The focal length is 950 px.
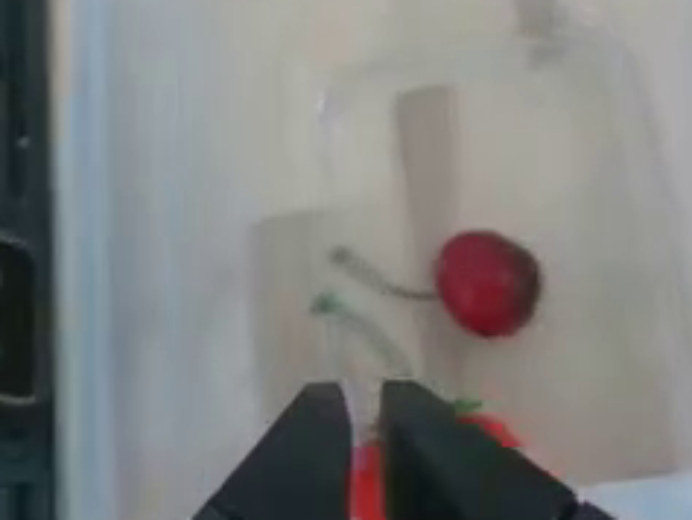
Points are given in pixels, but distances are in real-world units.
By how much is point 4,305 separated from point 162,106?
72 millimetres

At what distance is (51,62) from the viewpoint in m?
0.270

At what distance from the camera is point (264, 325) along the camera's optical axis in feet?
0.783

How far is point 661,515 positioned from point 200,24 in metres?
0.170

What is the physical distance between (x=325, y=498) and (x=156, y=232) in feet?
0.609

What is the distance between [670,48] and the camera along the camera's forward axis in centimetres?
22.9

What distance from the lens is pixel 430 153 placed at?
238 millimetres

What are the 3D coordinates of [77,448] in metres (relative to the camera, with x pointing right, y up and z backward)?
(-0.068, -0.047, -0.233)

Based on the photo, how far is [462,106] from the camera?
0.238m

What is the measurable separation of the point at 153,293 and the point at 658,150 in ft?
0.425

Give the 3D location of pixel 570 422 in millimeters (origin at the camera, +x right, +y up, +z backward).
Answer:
(49, -36, -216)

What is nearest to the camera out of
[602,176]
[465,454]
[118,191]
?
[465,454]

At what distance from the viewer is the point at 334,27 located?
0.826 ft

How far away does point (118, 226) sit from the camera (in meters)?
0.254

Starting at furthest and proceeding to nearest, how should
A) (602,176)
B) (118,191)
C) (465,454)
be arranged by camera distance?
(118,191), (602,176), (465,454)

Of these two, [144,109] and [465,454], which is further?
[144,109]

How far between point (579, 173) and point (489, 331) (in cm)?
4.3

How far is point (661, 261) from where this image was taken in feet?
0.717

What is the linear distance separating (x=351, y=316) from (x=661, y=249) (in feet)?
0.238

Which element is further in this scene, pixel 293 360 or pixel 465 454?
pixel 293 360

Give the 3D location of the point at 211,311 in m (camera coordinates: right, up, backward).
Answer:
(-0.035, -0.013, -0.244)

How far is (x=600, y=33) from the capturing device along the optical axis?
23.4 centimetres
